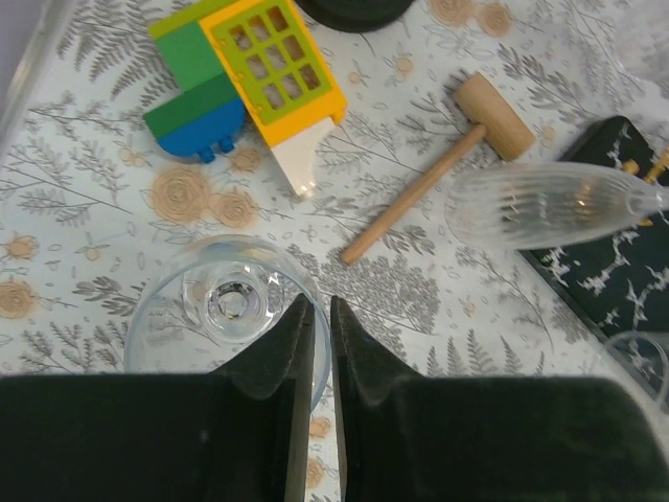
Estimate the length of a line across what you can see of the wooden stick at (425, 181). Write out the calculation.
Physical size ~ 15.4 cm
Edge pixels: (343, 261), (484, 126)
Apparent size = sqrt((484 - 343)**2 + (261 - 126)**2) = 195 px
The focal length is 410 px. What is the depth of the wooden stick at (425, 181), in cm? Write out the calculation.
Distance from the camera = focal length * physical size / apparent size = 410 * 15.4 / 195 = 32.4 cm
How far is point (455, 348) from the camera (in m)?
0.347
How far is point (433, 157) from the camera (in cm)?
33.4
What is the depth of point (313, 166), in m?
0.321
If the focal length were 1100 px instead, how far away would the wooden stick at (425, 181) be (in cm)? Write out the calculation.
Distance from the camera = focal length * physical size / apparent size = 1100 * 15.4 / 195 = 86.9 cm
